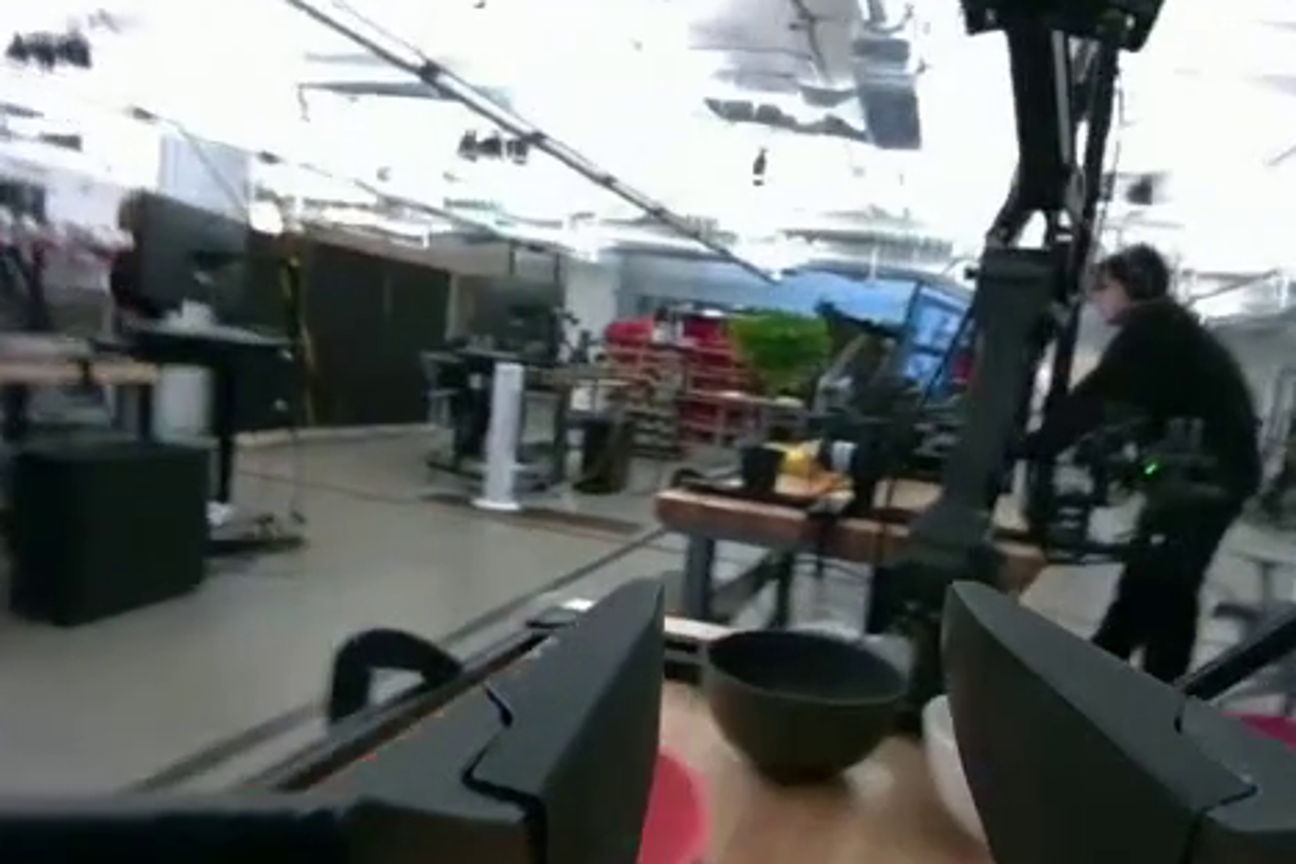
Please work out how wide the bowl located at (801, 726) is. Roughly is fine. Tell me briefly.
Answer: The bowl located at (801, 726) has a width of 13 cm.
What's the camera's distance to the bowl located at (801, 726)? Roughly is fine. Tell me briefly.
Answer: In this image, the depth of the bowl located at (801, 726) is roughly 60 cm.
